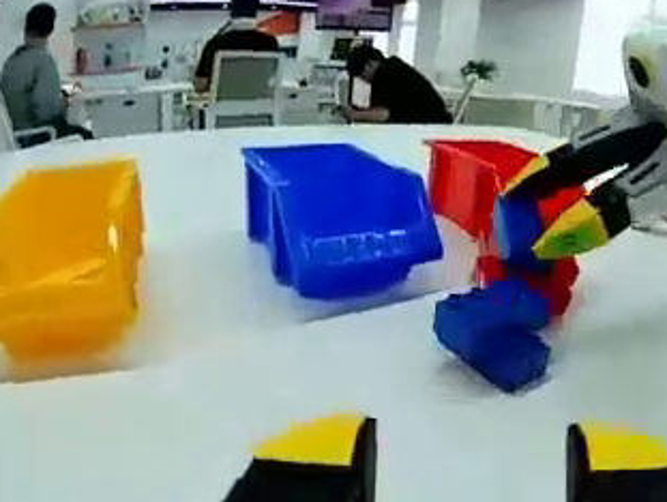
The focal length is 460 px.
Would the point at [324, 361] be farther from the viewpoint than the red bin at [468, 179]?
no
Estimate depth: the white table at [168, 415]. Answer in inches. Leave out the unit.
8.2
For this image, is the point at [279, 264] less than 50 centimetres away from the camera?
yes
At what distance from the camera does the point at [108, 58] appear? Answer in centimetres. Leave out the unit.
326.3
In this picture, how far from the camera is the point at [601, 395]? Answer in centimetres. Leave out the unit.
20.7
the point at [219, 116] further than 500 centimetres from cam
no
